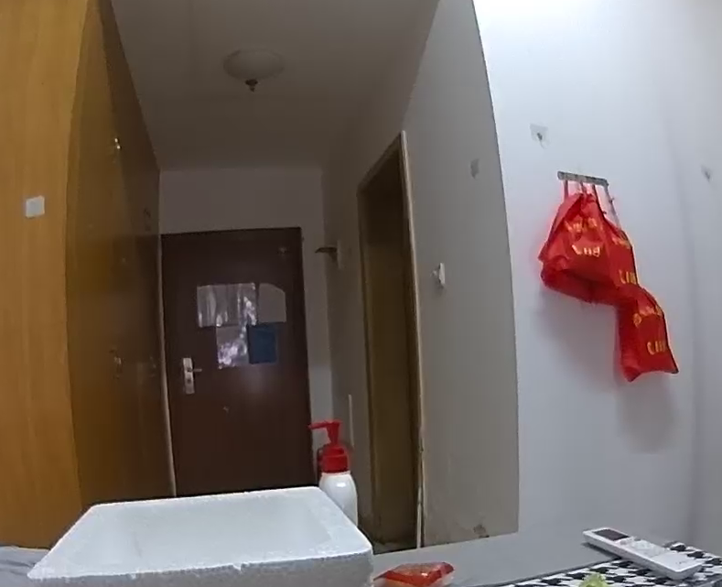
How long would a straight line from the point at (593, 154) to the point at (407, 48) be? [metres]
1.06 m
Where along the depth axis is the point at (211, 481), counting from the camera? [metres]
3.81 m
The point at (15, 461) — depth? [metres]
1.32 m
By how much does the camera's distance to the point at (684, 189) exceed its distance to the point at (591, 416)? [metres]
0.25 m
Please compute the straight-line distance between the point at (211, 481) and the point at (591, 416). [metres]
2.99 m
Can you tell how far the point at (616, 134) is from the camera? [metres]
1.84 m
